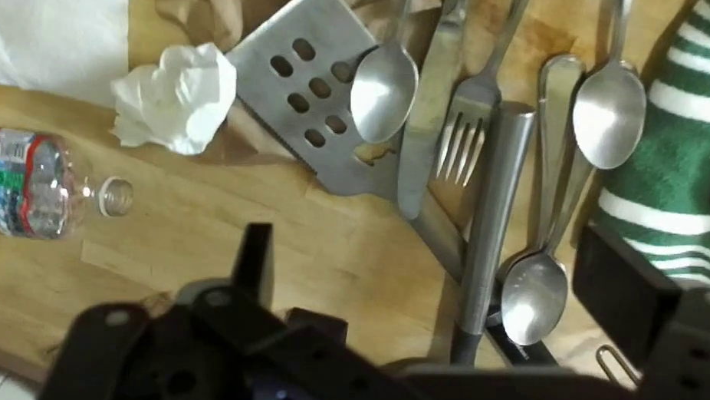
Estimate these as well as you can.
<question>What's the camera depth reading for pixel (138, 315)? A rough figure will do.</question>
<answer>106 mm</answer>
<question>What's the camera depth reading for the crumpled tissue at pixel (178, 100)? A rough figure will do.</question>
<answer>315 mm</answer>
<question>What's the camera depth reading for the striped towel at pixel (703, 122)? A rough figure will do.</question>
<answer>303 mm</answer>
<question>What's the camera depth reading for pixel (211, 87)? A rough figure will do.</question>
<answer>307 mm</answer>
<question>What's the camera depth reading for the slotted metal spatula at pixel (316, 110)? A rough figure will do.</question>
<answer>342 mm</answer>
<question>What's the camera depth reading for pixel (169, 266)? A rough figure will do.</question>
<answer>433 mm</answer>
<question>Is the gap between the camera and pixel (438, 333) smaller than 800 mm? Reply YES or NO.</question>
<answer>YES</answer>
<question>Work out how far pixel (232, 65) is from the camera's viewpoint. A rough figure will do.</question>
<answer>324 mm</answer>
